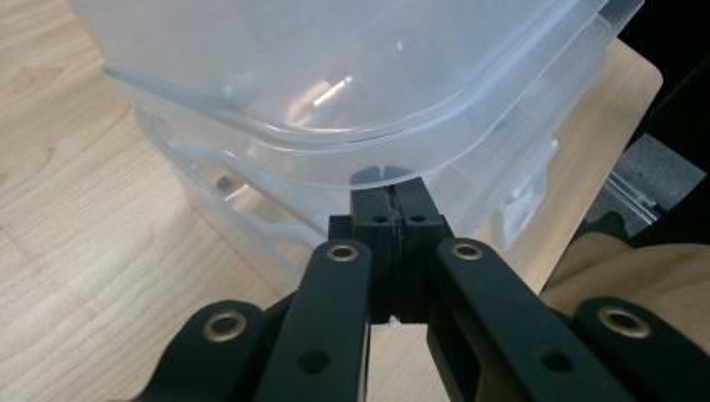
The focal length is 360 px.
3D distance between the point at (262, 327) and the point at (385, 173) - 7.7 centimeters
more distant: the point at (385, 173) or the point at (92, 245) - the point at (92, 245)
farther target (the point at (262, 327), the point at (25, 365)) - the point at (25, 365)
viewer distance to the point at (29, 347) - 22.1 centimeters
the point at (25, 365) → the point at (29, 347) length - 1.0 centimeters
